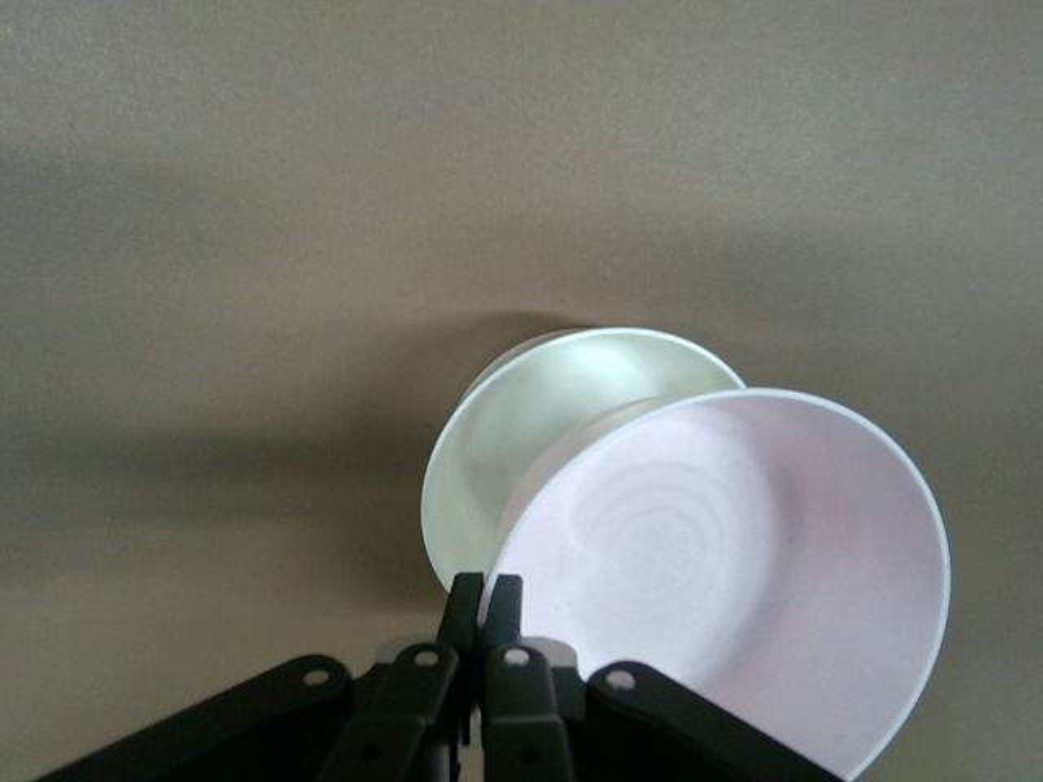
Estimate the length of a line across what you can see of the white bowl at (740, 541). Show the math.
Physical span ≈ 11.9 cm
Edges: (531, 469), (942, 630)
Apparent span = √((942 - 531)² + (630 - 469)²) = 441 px
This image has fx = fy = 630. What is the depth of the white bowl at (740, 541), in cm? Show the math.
Distance = focal length · physical span / apparent span = 630 · 11.9 / 441 = 17.0 cm
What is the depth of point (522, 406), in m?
0.221
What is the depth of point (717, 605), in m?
0.192
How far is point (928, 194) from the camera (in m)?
0.236
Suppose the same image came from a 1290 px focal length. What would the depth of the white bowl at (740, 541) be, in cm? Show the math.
Distance = focal length · physical span / apparent span = 1290 · 11.9 / 441 = 34.8 cm
